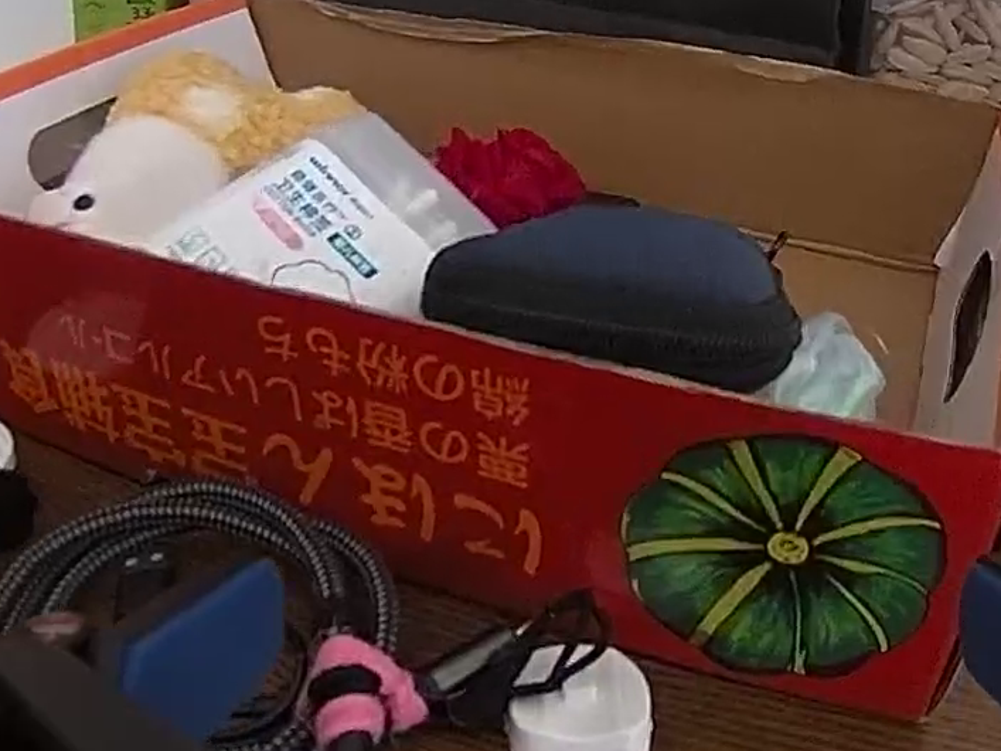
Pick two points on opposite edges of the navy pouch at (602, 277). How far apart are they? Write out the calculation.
True span ≈ 6.7 cm
Opposite edges: (455, 245), (799, 322)
Apparent span = sqrt((799 - 455)^2 + (322 - 245)^2) = 353 px
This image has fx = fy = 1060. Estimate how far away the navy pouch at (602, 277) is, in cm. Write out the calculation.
Distance from the camera = focal length * true span / apparent span = 1060 * 6.7 / 353 = 20.1 cm
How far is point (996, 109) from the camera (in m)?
0.35
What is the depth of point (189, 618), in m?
0.10
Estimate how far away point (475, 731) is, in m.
0.19
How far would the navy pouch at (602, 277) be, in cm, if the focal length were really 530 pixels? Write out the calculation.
Distance from the camera = focal length * true span / apparent span = 530 * 6.7 / 353 = 10.1 cm
